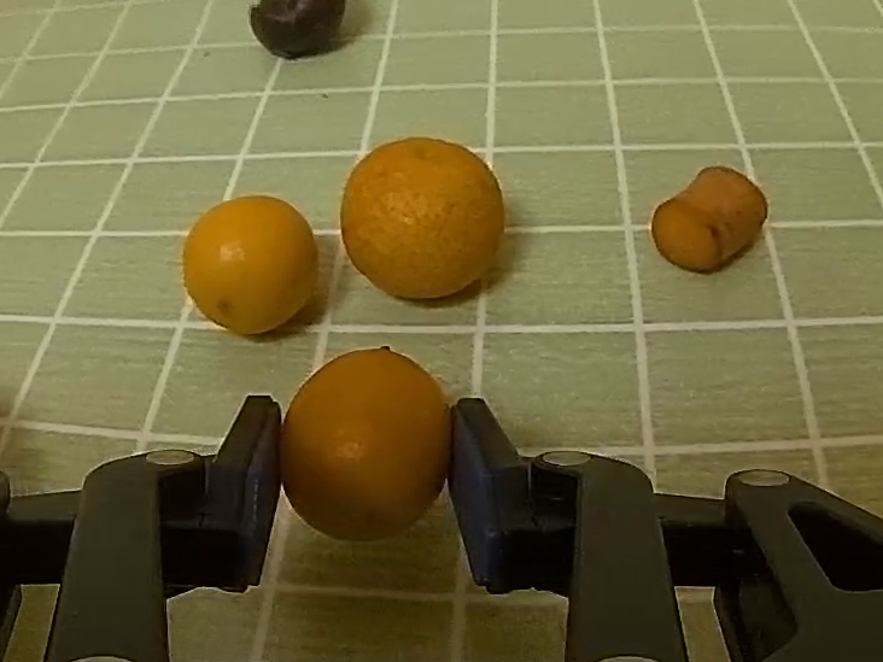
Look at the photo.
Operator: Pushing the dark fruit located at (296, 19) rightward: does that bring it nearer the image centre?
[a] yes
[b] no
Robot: a
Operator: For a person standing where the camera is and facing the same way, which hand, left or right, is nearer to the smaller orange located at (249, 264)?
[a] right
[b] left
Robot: b
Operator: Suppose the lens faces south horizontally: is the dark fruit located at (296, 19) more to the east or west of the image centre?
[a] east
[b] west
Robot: a
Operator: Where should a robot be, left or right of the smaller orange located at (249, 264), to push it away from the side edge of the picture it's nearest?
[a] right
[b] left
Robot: b
